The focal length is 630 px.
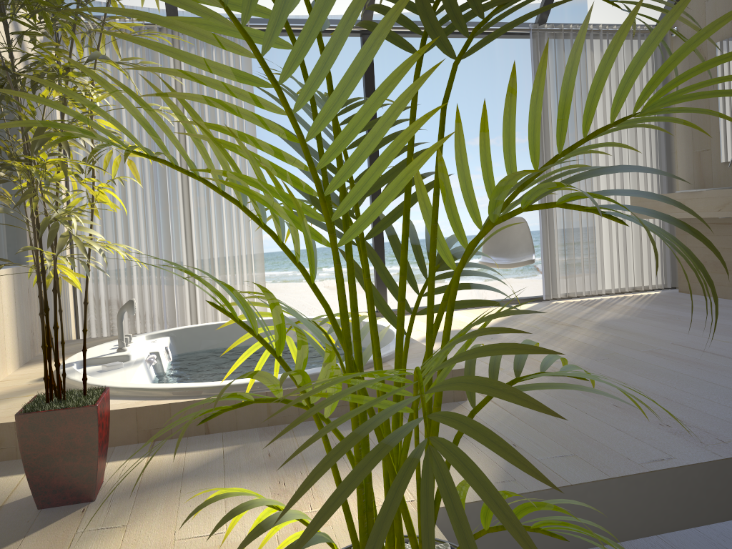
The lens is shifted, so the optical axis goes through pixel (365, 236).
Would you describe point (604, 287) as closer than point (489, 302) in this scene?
No

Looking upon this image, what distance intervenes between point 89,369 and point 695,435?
238cm

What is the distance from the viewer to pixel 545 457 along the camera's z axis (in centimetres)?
183

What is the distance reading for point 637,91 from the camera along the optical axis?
195 inches

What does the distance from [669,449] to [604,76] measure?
4.90 feet

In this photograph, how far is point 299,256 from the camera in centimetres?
78

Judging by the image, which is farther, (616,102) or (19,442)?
(19,442)

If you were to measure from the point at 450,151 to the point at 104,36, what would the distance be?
1338 centimetres

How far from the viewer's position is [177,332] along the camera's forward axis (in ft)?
11.8

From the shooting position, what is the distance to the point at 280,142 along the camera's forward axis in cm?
1465

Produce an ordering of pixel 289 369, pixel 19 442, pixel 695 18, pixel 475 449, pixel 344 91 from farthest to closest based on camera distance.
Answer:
pixel 695 18 > pixel 475 449 > pixel 19 442 > pixel 289 369 > pixel 344 91

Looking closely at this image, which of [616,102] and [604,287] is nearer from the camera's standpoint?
[616,102]

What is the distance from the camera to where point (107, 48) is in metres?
4.06

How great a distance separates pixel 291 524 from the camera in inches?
59.5

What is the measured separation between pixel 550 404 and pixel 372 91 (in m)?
2.87

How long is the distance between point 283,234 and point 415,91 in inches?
10.9

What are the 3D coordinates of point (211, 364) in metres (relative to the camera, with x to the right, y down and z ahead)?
(-0.79, 0.66, 3.25)

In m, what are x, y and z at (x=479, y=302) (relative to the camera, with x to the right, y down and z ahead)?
(0.17, 0.10, 0.98)

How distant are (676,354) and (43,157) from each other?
2.76m

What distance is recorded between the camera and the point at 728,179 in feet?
15.1

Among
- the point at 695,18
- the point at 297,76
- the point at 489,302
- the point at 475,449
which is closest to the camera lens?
the point at 489,302

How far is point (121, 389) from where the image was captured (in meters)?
2.30

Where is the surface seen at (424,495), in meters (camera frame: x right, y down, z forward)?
(0.05, 0.20, 0.49)
